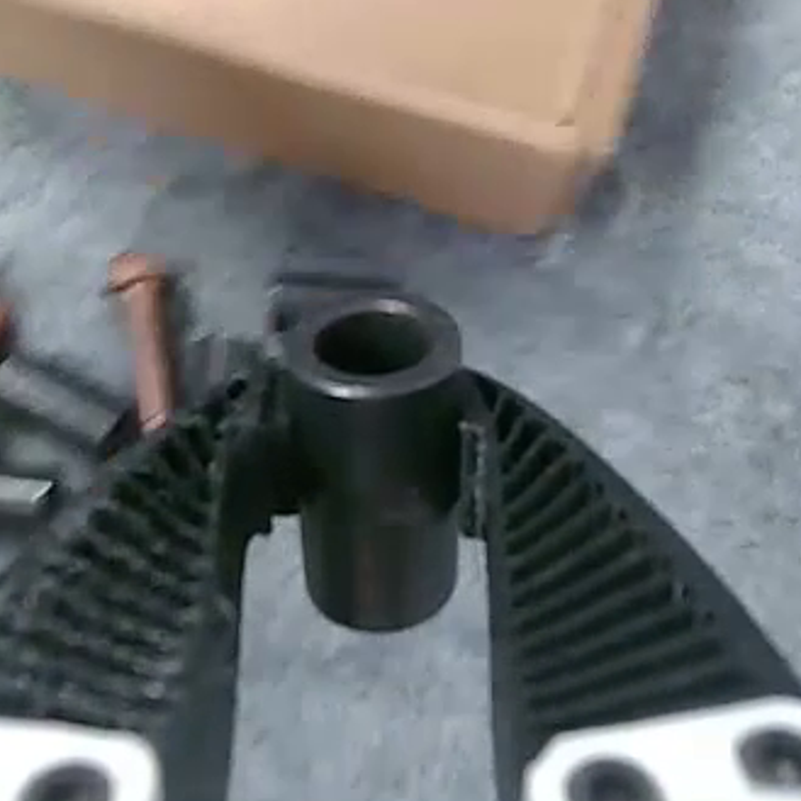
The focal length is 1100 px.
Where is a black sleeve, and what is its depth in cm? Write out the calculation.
Location: (373, 458)
Edges: (298, 454), (461, 447)
Span in the image = √((461 − 298)² + (454 − 447)²) = 163 px
True span ≈ 1.9 cm
Distance = focal length × true span / span in the image = 1100 × 1.9 / 163 = 12.8 cm
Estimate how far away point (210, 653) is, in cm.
9.4
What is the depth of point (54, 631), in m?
0.090
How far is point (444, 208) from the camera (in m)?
0.318
